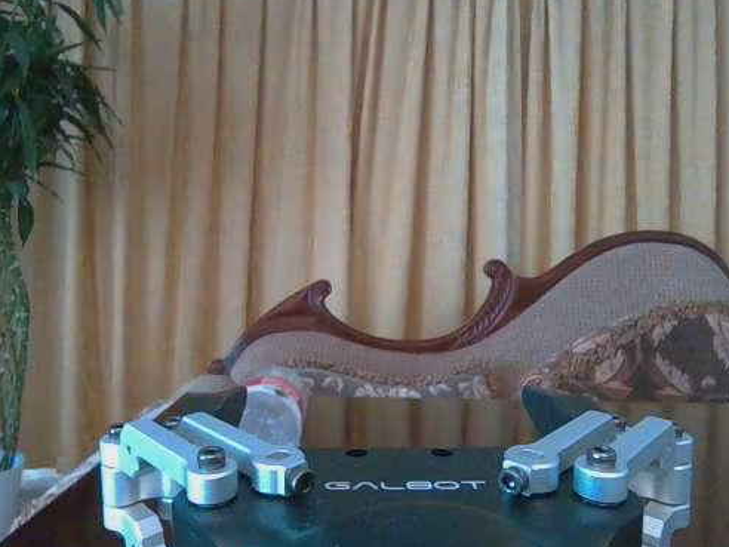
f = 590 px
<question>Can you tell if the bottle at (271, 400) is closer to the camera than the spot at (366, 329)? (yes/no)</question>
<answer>Yes</answer>
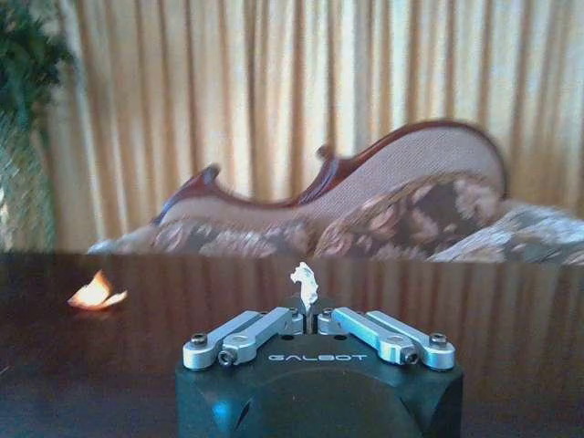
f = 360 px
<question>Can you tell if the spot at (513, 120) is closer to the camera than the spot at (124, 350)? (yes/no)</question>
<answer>No</answer>
